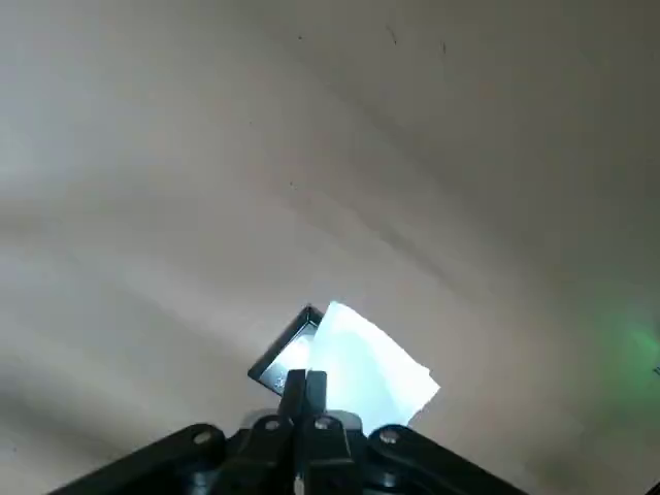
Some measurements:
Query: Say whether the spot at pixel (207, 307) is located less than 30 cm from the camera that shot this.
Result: No.
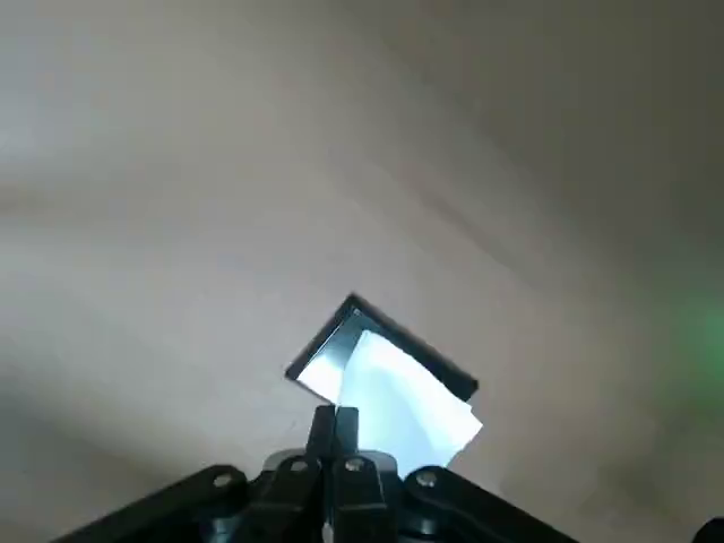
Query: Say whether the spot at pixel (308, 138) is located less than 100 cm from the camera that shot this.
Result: Yes.
